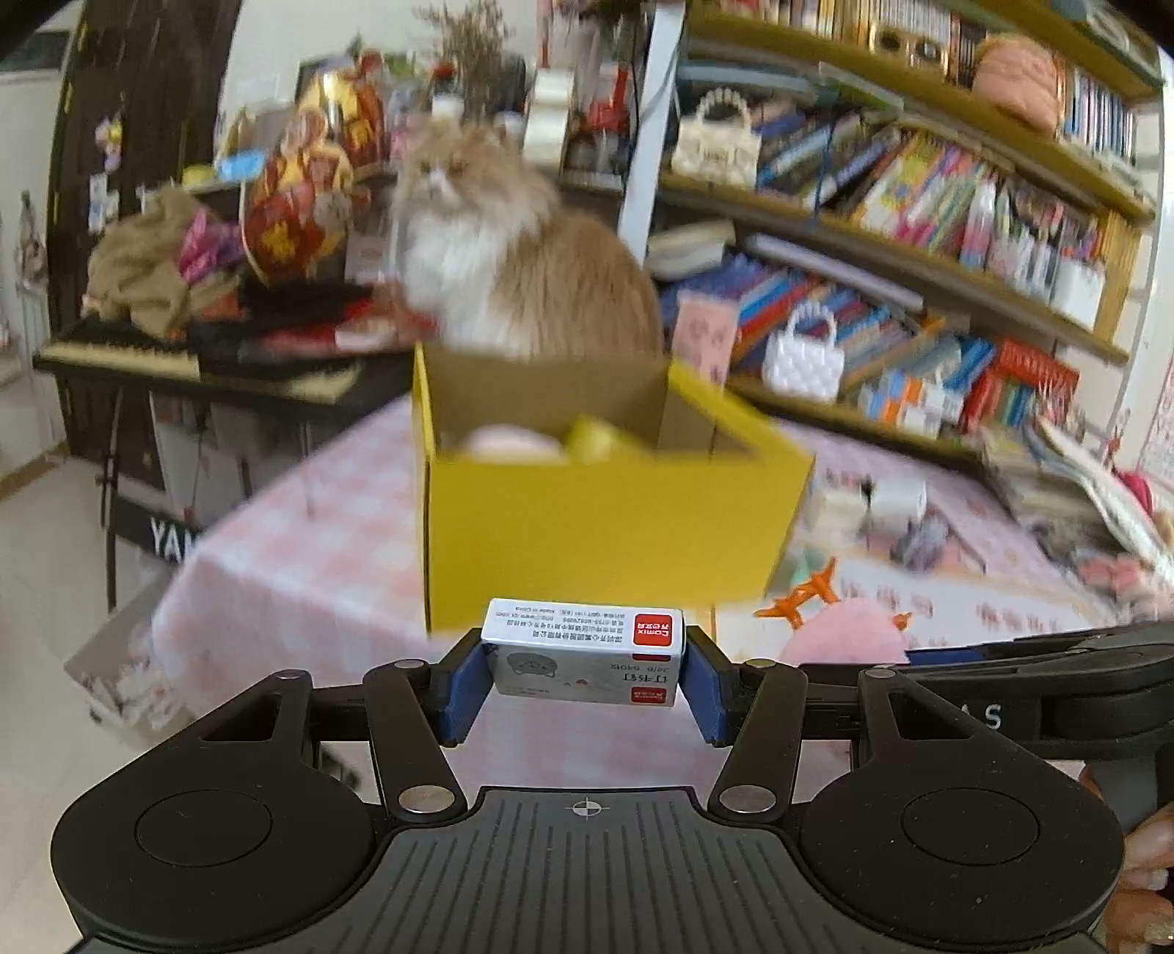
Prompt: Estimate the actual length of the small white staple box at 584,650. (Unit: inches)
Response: 1.9 in

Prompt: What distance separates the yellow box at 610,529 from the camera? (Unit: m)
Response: 0.306 m

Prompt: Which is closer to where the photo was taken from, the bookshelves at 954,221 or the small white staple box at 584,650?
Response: The small white staple box

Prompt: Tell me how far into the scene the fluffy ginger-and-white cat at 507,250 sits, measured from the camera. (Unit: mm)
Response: 532 mm

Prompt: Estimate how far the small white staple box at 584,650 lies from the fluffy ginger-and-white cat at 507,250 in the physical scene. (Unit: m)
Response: 0.511 m

